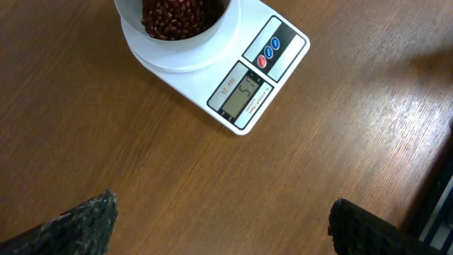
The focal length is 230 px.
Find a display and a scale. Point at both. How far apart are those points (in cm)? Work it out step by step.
Display: pixel (248, 88), depth ≈ 28.2 cm
Scale: pixel (230, 73), depth ≈ 28.0 cm
Offset across the image ≈ 2.8 cm
Depth offset = 28.2 − 28.0 = 0.2 cm
Total distance = √(offset across the image² + depth offset²) = √(2.8² + 0.2²) = 2.8 cm
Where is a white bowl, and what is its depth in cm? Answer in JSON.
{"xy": [128, 13], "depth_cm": 23.9}
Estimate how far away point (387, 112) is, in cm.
29.6
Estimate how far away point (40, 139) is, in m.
0.29
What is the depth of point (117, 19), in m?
0.31
